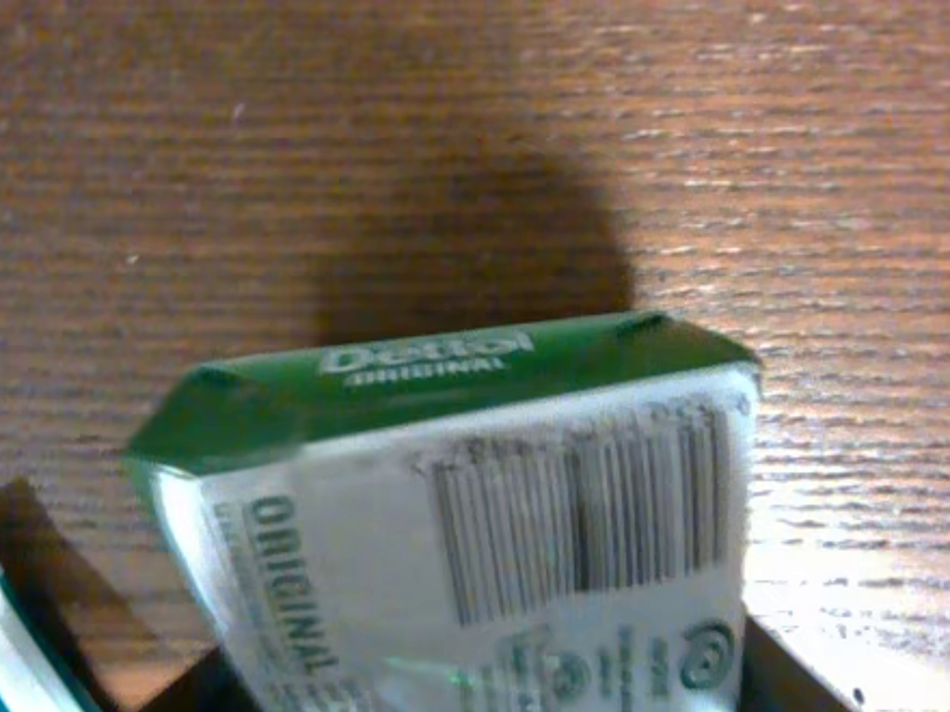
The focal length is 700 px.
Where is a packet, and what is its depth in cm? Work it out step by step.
Position in the image: (445, 503)
Opposite edges: (169, 544), (741, 544)
Apparent span = 741 - 169 = 572 px
Real span ≈ 4.9 cm
Distance from the camera = focal length · real span / apparent span = 700 · 4.9 / 572 = 6.0 cm
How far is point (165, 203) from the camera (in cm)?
8.1
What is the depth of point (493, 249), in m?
0.083
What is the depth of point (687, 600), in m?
0.063
